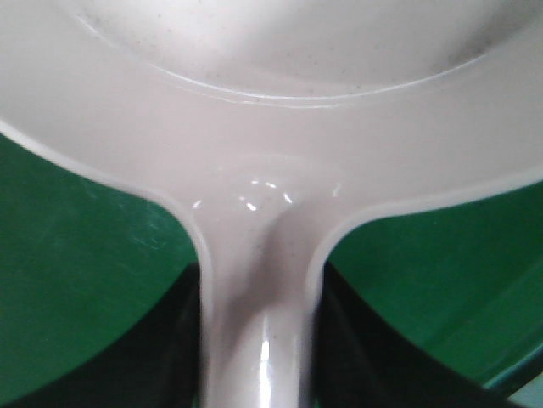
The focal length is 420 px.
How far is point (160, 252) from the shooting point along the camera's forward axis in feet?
0.667

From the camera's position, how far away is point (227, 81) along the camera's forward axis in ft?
0.494

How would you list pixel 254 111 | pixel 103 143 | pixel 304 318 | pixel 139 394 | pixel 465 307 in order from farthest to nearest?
pixel 465 307 > pixel 254 111 > pixel 103 143 > pixel 304 318 > pixel 139 394

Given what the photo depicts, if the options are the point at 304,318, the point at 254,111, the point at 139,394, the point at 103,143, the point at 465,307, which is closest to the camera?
the point at 139,394

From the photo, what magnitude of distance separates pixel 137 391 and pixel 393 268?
0.152 metres

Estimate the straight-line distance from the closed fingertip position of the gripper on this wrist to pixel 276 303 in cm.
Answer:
2.7

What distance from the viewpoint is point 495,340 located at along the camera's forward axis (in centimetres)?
20.2

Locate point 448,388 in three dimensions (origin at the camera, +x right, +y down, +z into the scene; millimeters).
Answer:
(27, 29, 60)

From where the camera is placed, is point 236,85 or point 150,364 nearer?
point 150,364

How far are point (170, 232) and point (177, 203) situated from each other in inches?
3.64

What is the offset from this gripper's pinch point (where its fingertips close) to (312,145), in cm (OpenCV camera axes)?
(1.5, -4.1, 0.1)

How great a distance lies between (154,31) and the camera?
0.491ft

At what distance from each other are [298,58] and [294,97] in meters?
0.014

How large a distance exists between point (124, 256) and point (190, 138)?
106 mm

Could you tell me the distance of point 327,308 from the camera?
0.307ft

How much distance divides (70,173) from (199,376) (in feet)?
0.474

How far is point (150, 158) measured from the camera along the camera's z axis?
0.380 ft

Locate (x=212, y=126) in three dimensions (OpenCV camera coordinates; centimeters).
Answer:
(-1.5, -1.8, 13.2)

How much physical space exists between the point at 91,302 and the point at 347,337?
0.597 ft

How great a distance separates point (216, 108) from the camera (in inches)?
5.54

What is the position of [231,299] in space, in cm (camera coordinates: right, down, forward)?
(-0.6, 2.5, 9.3)

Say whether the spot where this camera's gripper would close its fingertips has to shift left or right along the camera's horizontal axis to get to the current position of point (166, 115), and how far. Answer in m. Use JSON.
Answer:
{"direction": "left", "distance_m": 0.030}

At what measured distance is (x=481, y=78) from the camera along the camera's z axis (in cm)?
11.8

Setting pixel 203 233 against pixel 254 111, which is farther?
pixel 254 111

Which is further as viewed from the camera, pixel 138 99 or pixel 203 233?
pixel 138 99

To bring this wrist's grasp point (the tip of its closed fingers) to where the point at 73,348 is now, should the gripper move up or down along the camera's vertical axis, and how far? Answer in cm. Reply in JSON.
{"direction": "down", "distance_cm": 6.4}

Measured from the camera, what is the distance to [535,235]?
174 mm
